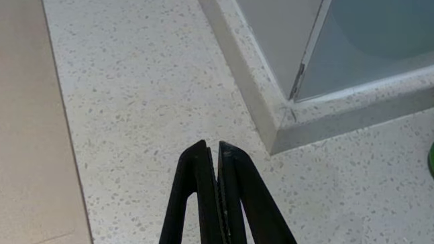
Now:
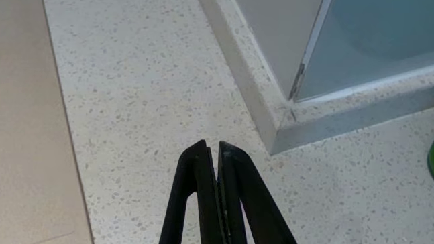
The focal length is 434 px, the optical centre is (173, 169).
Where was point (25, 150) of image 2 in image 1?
[24, 150]
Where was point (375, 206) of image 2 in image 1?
[376, 206]
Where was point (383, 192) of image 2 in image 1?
[383, 193]
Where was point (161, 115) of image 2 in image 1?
[161, 115]
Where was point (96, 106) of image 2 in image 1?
[96, 106]
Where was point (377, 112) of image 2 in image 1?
[378, 113]
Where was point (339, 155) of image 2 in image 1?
[339, 156]
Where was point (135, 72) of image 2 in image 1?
[134, 72]
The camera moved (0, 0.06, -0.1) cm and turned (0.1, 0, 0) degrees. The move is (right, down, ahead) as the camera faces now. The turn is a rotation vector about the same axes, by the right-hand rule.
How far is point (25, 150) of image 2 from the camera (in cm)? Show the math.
Match in image 1: (24, 150)
Lens distortion: small
Corrected for the turn = (24, 150) rotated by (-0.1, 0, 0) degrees = (24, 151)
Parallax in x = 24 - 25 = -1 px, too small to triangulate
Depth by eye ≈ 37.4 cm
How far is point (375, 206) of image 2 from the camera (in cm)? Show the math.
Match in image 1: (376, 206)
Lens distortion: small
Corrected for the turn = (376, 206) rotated by (-0.1, 0, 0) degrees = (376, 207)
Parallax in x = 376 - 375 = 1 px, too small to triangulate
Depth by eye ≈ 34.3 cm
